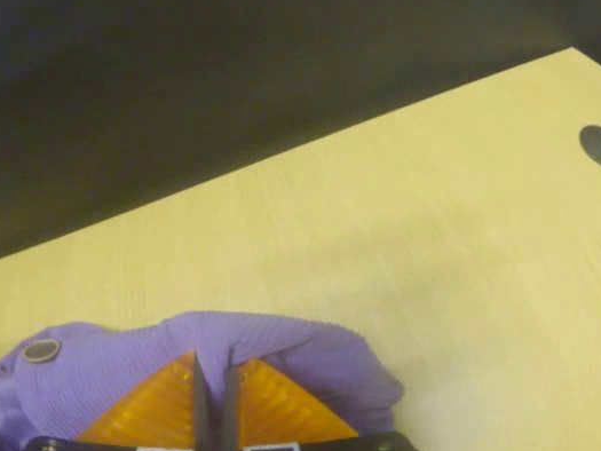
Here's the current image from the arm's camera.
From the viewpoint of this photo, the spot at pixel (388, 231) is 267 mm away.
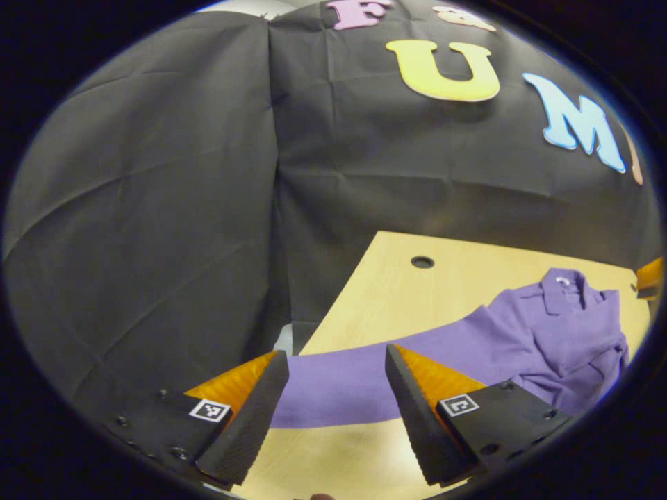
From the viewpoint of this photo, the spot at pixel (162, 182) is 472 mm away.
